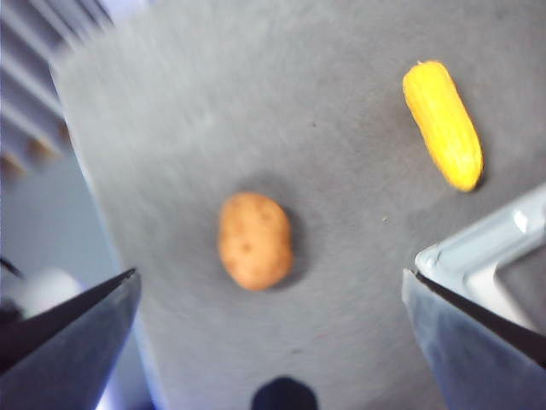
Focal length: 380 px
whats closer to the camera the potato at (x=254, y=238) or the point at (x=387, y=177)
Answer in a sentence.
The potato at (x=254, y=238) is the nearer one.
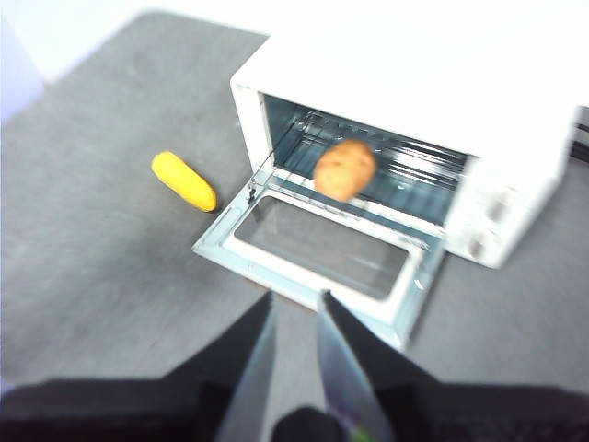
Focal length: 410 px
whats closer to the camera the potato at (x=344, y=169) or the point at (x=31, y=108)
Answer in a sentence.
The potato at (x=344, y=169) is the nearer one.
